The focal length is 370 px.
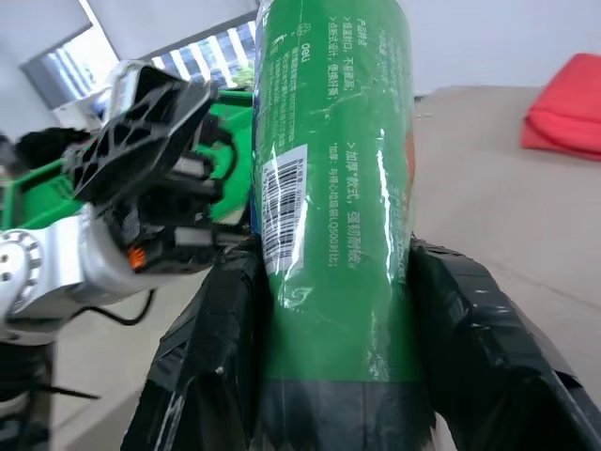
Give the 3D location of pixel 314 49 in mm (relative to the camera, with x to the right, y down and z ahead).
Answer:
(4, -42, 88)

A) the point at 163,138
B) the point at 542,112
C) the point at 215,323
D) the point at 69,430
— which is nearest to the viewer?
the point at 215,323

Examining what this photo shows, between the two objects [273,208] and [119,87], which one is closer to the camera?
[273,208]

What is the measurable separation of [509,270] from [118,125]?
0.27 metres

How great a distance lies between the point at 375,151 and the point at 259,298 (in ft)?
0.13

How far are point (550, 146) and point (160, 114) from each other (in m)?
0.42

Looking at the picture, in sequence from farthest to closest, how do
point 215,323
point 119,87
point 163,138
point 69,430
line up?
1. point 69,430
2. point 119,87
3. point 163,138
4. point 215,323

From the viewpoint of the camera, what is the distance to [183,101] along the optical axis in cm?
11.8

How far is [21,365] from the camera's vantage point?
0.23m

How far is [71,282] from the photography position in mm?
192

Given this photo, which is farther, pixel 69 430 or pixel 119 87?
pixel 69 430

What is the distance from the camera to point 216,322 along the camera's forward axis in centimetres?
6.2

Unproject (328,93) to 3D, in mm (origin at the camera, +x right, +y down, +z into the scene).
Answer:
(7, -30, 84)

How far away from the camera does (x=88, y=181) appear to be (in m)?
0.16

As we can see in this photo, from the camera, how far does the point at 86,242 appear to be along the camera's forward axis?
0.19 meters

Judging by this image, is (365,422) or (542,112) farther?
(542,112)

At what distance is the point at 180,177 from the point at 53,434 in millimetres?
245

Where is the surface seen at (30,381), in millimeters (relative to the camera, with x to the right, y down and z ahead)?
(-174, 103, 240)

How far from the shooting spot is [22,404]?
0.25 m

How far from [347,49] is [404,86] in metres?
0.02

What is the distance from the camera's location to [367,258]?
7.3 centimetres

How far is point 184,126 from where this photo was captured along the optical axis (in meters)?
0.11
